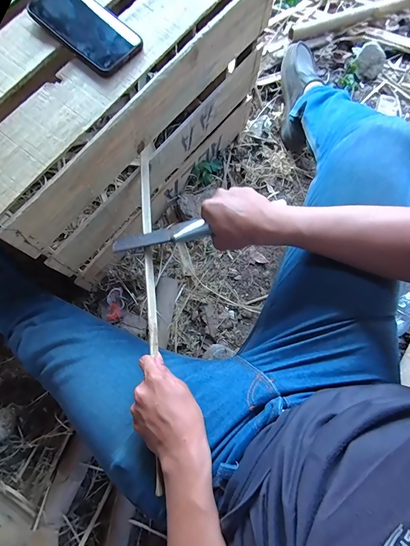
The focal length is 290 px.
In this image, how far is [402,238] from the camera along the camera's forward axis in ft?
1.063

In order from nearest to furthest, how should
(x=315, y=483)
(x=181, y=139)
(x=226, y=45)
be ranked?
1. (x=315, y=483)
2. (x=226, y=45)
3. (x=181, y=139)

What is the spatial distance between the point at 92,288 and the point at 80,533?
1.611ft

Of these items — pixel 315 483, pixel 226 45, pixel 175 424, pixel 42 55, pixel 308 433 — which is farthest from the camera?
pixel 226 45

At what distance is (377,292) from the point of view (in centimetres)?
38.4

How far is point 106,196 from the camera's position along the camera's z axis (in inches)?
29.02

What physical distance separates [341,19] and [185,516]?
4.042ft

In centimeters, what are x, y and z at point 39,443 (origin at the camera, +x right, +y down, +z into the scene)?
(-33.6, 34.6, 55.6)

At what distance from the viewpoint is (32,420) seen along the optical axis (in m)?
0.595

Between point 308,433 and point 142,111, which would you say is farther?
point 142,111

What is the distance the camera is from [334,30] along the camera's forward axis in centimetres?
89.5

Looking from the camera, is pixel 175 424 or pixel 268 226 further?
pixel 268 226

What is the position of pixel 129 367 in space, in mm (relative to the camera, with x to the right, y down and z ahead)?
(-117, 147, 435)

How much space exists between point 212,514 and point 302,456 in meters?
0.117

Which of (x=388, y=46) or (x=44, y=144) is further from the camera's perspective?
(x=388, y=46)

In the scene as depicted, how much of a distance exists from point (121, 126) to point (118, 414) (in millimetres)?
407

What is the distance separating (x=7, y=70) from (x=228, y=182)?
1.604ft

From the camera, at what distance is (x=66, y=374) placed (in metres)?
0.441

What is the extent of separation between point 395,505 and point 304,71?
35.02 inches

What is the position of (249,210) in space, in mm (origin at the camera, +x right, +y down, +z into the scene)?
(59, -84, 404)

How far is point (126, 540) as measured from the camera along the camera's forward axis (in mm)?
506

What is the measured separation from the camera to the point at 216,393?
1.275 ft

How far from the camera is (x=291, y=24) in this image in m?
0.882
